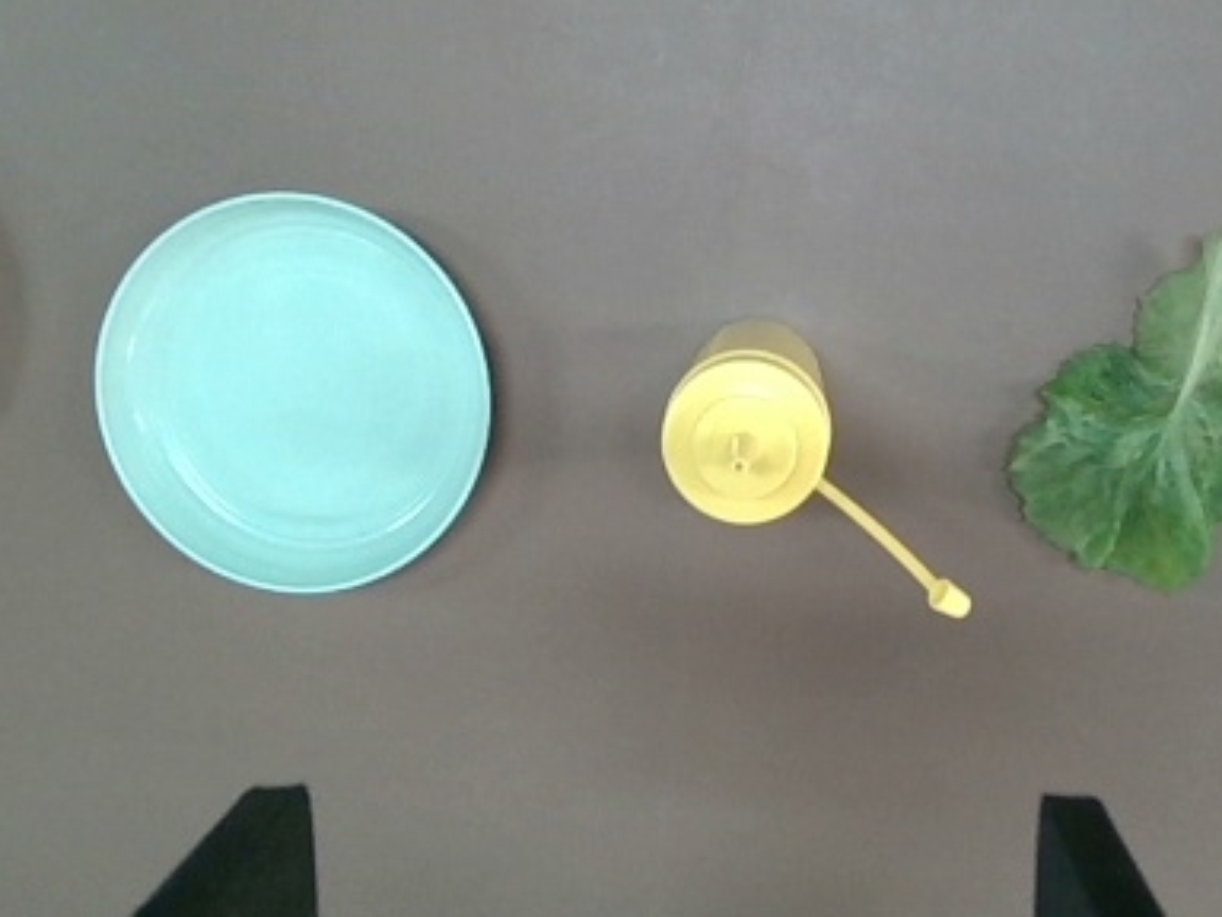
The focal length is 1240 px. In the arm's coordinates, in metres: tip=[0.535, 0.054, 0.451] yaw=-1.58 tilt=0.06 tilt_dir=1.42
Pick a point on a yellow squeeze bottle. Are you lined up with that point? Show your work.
Yellow squeeze bottle: at (746, 421)
Where the gripper would land: (775, 459)
Error right in the image ≈ -0.011 m
Error up in the image ≈ 0.014 m
Image right, in the arm's axes = (cos(yaw), sin(yaw)) = (cos(-1.58), sin(-1.58)) = (-0.009, -1.000)
Image up, in the arm's axes = (-sin(yaw), cos(yaw)) = (1.000, -0.009)
Move = error right * image right + error up * image up = -0.011 * (-0.009, -1.000) + 0.014 * (1.000, -0.009) = (0.014, 0.011) m
Target = tip + move = (0.535, 0.054) + (0.014, 0.011) = (0.549, 0.065) m
Length of the move = sqrt(0.014^2 + 0.011^2) = 0.018 m
Lined up (within 0.02 m)? 0.018 < 0.02, so yes
